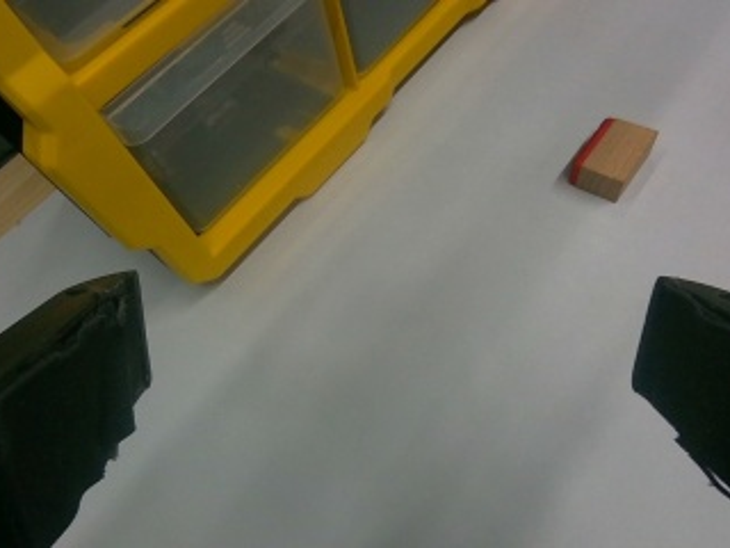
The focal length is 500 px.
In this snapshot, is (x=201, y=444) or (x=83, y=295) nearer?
(x=83, y=295)

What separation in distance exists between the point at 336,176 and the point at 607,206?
0.14 m

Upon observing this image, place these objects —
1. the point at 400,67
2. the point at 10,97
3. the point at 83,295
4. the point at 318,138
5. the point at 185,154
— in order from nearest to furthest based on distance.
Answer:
the point at 83,295
the point at 10,97
the point at 185,154
the point at 318,138
the point at 400,67

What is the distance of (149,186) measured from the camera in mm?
185

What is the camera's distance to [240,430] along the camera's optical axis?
0.699 feet

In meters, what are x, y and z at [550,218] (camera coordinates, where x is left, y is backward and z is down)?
(-0.088, -0.238, -0.027)

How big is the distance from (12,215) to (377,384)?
28.4 centimetres

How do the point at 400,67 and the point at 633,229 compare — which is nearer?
the point at 633,229

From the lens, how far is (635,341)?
0.667 ft

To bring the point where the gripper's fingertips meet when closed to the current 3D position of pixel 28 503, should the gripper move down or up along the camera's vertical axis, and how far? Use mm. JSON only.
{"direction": "down", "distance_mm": 20}

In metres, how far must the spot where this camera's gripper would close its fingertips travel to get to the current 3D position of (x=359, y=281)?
0.13

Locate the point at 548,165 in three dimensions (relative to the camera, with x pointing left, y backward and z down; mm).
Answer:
(-93, -254, -55)

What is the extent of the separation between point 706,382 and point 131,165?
176mm

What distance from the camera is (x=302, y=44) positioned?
22.6cm

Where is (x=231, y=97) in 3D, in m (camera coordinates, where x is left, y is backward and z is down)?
(0.057, -0.208, -0.075)

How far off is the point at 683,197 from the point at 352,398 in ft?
0.58

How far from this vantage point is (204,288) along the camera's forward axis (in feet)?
0.83

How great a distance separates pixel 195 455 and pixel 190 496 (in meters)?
0.02

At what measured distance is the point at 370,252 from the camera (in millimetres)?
247

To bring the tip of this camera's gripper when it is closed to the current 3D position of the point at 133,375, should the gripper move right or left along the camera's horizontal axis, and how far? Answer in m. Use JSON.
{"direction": "left", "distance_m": 0.043}

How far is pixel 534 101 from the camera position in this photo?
0.28 metres

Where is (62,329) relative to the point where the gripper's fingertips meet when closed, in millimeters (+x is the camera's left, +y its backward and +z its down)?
(46, 48, 0)

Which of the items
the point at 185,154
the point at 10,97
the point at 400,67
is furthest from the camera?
the point at 400,67

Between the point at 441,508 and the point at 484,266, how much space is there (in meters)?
0.11

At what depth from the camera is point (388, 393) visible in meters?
0.21

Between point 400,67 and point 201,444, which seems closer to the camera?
point 201,444

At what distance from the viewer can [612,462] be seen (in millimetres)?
183
